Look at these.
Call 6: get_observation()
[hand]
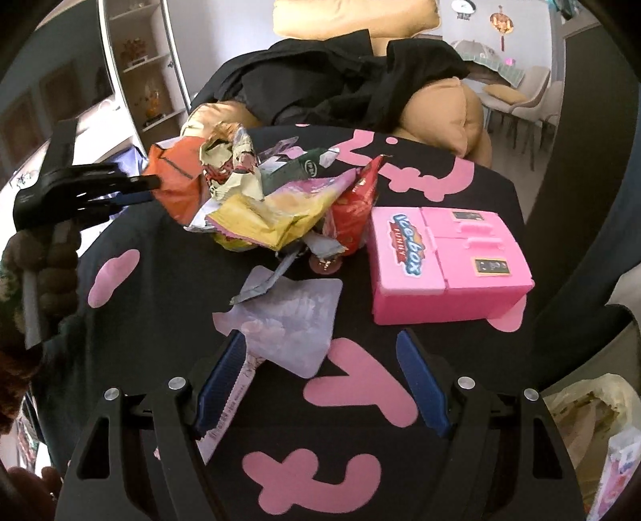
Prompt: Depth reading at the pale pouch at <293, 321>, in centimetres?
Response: approx. 16.0 cm

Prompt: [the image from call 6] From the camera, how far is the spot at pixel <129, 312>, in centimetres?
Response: approx. 17.9 cm

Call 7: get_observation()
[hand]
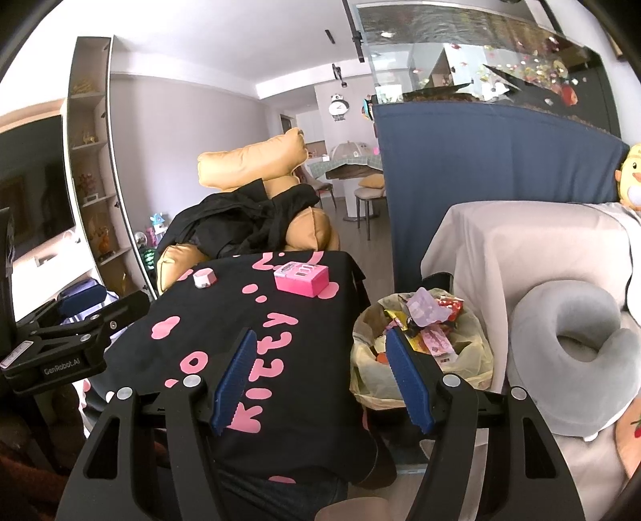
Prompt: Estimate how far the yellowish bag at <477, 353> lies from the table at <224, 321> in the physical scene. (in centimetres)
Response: approx. 47.4 cm

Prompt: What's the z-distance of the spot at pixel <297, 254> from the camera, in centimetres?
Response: approx. 79.2 cm

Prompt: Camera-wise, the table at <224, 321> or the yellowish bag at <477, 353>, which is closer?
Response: the yellowish bag

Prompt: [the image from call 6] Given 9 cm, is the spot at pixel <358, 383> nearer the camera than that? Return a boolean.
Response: false

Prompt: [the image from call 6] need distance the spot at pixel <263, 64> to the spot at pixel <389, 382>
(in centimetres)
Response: approx. 62.7 cm

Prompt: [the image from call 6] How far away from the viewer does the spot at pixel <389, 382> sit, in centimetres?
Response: approx. 13.6 cm

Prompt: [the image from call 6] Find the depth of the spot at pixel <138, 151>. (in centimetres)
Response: approx. 116.4 cm

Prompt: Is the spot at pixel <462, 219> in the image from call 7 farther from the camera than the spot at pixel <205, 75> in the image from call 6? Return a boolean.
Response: false

